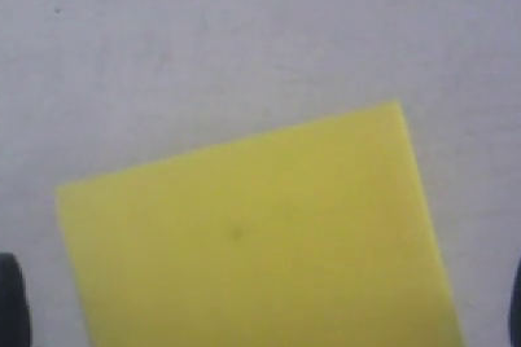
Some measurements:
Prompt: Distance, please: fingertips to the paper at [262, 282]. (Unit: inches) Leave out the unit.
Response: 1.0

